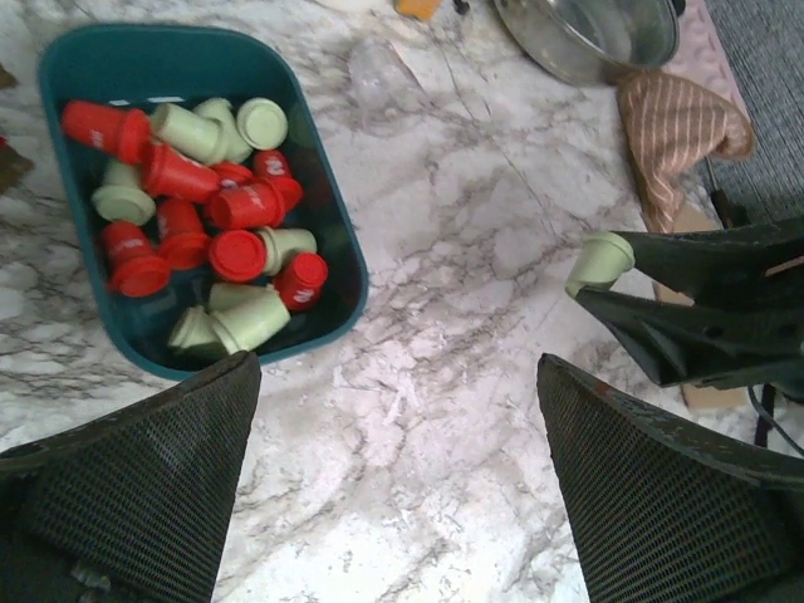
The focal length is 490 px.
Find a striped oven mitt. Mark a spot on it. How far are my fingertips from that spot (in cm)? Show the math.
Where the fingertips would meet: at (381, 362), depth ≈ 15.0 cm
Striped oven mitt: at (676, 122), depth ≈ 59.7 cm
Ahead = object depth - fingertip depth = 59.7 - 15.0 = 44.7 cm
Right of the fingertips ≈ 34.3 cm
Down from the fingertips ≈ -24.0 cm
Straight-line distance = √(ahead² + right² + down²) = √(44.7² + 34.3² + (-24.0)²) = 61.2 cm
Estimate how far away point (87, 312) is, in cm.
31.7
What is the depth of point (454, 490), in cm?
38.8
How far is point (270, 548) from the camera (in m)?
0.321
